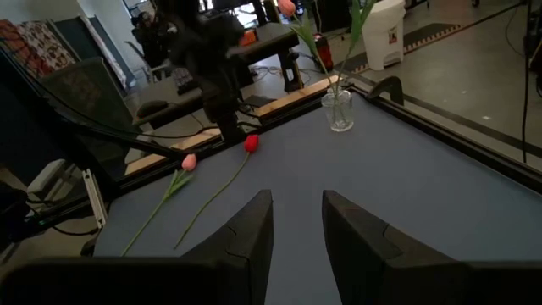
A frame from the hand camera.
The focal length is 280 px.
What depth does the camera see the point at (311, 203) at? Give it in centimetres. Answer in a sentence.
The range from the camera to the point at (311, 203) is 49.7 centimetres.
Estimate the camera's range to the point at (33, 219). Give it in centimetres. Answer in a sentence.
The point at (33, 219) is at a depth of 72.6 centimetres.
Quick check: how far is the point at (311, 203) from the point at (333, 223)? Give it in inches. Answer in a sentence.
The distance from the point at (311, 203) to the point at (333, 223) is 16.4 inches.
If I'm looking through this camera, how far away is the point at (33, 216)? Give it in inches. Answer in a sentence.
Along the camera's viewing axis, the point at (33, 216) is 28.7 inches out.
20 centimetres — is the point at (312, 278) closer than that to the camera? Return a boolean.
false
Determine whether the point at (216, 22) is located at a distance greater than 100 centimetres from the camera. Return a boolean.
false
